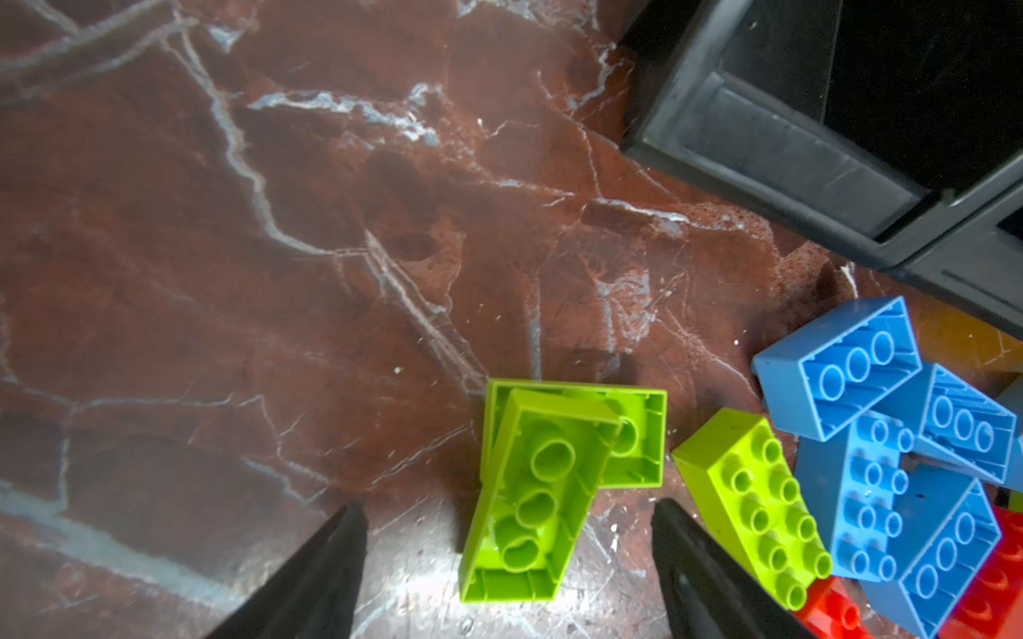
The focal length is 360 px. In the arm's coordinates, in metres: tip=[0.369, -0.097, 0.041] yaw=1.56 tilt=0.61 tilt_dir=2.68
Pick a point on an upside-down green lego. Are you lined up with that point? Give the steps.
Upside-down green lego: pixel (527, 497)
Going straight down, the gripper lands at: (499, 504)
Offset right in the picture ~ 0.007 m
Offset up in the picture ~ 0.002 m
Picture right, in the arm's axes = (cos(yaw), sin(yaw)) = (cos(1.56), sin(1.56)) = (0.011, 1.000)
Picture up, in the arm's axes = (-sin(yaw), cos(yaw)) = (-1.000, 0.011)
Move = offset right * picture right + offset up * picture up = 0.007 * (0.011, 1.000) + 0.002 * (-1.000, 0.011) = (-0.002, 0.007) m
New position = tip + move = (0.369, -0.097) + (-0.002, 0.007) = (0.367, -0.090) m
Length of the move = sqrt((-0.002)**2 + 0.007**2) = 0.007 m
Lined up (within 0.02 m)? 0.007 < 0.02, so yes
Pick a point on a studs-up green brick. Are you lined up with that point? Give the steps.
Studs-up green brick: pixel (758, 509)
Going straight down, the gripper lands at: (499, 504)
Offset right in the picture ~ 0.093 m
Offset up in the picture ~ -0.011 m
Picture right, in the arm's axes = (cos(yaw), sin(yaw)) = (cos(1.56), sin(1.56)) = (0.011, 1.000)
Picture up, in the arm's axes = (-sin(yaw), cos(yaw)) = (-1.000, 0.011)
Move = offset right * picture right + offset up * picture up = 0.093 * (0.011, 1.000) + (-0.011) * (-1.000, 0.011) = (0.012, 0.093) m
New position = tip + move = (0.369, -0.097) + (0.012, 0.093) = (0.381, -0.004) m
Length of the move = sqrt(0.012**2 + 0.093**2) = 0.094 m
Lined up (within 0.02 m)? 0.094 >= 0.02, so no
